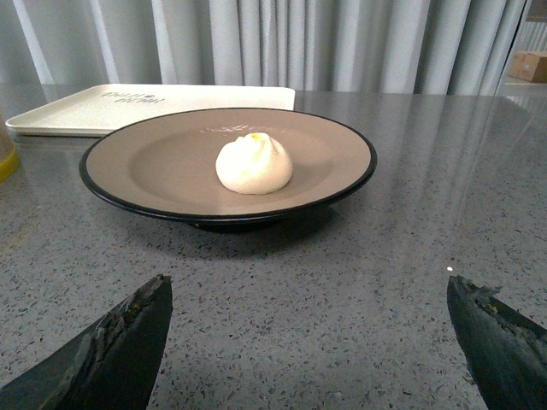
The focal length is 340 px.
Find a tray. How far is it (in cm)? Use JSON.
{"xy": [85, 114], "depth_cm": 51.1}
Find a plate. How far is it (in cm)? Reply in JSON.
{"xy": [153, 167], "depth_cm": 28.0}
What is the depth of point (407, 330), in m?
0.176
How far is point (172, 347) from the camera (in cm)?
16.5
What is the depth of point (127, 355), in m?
0.075
